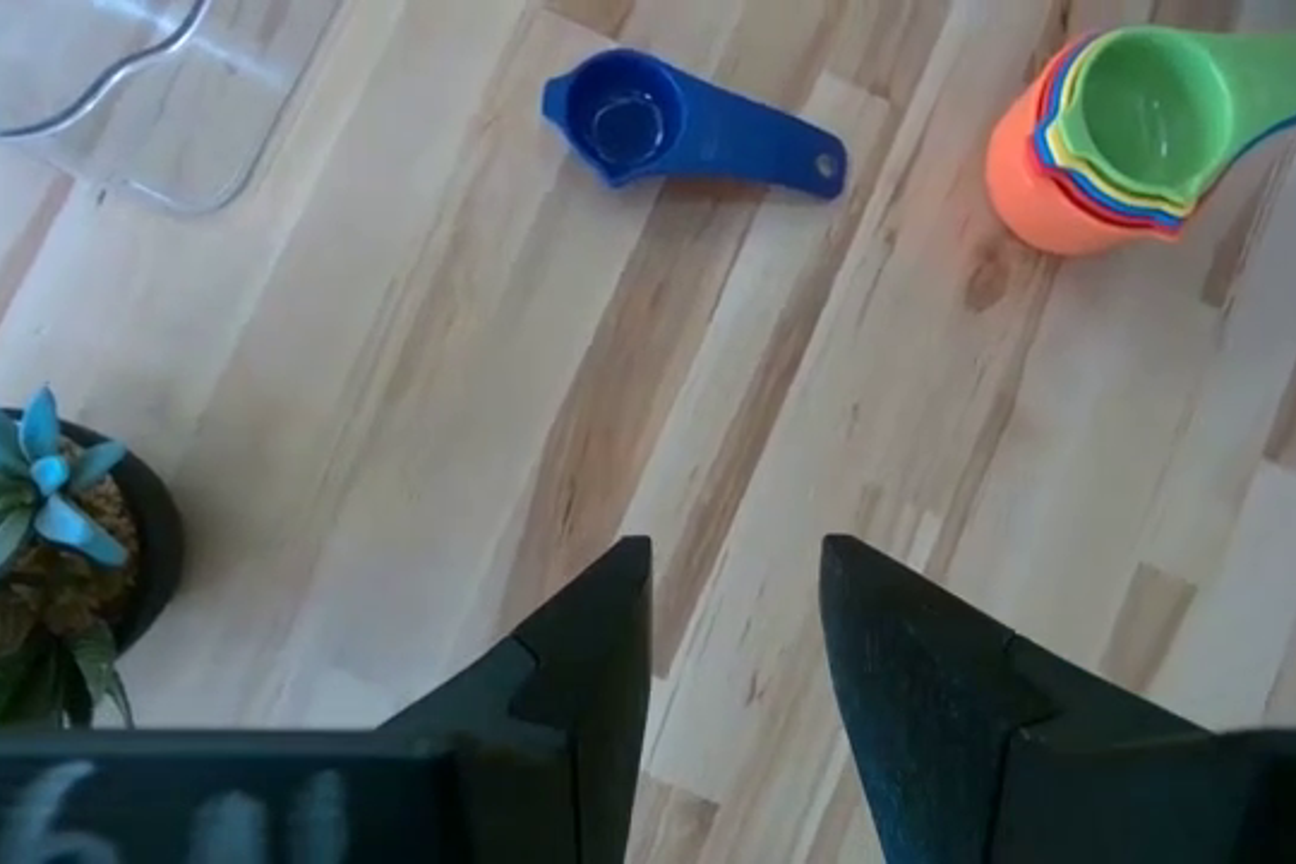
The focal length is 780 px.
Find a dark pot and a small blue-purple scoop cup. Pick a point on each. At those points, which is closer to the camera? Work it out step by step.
Dark pot: at (159, 543), depth ≈ 27.6 cm
Small blue-purple scoop cup: at (682, 133), depth ≈ 32.6 cm
Depths: 27.6 < 32.6
Closer to the camera: dark pot
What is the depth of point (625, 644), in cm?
7.7
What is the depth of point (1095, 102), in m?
0.300
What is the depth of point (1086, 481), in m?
0.357
